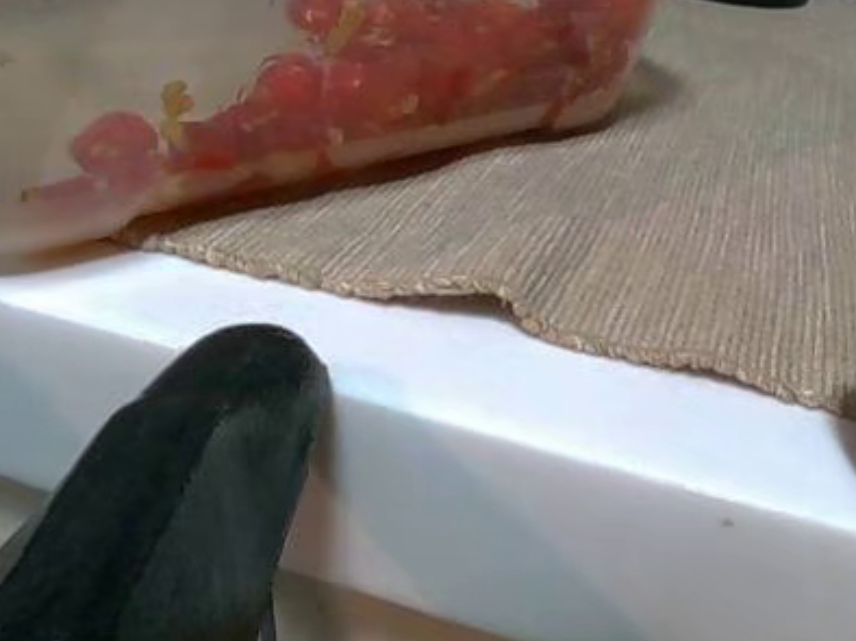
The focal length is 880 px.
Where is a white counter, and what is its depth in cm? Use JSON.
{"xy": [548, 496], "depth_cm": 10.6}
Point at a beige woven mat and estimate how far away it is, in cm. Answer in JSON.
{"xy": [854, 218], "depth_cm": 16.7}
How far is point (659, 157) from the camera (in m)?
0.184
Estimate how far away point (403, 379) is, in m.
0.111
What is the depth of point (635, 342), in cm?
11.9
